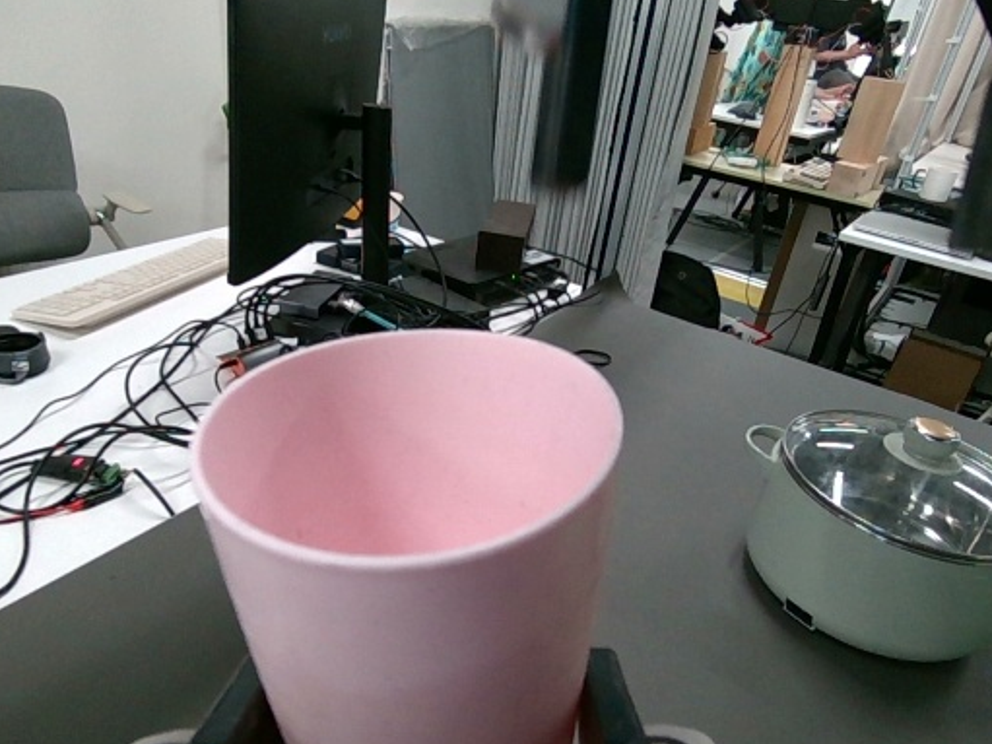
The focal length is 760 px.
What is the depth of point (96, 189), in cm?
227.2
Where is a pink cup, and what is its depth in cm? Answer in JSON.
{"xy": [404, 488], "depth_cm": 15.3}
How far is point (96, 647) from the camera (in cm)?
60.4
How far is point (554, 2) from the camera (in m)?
0.278
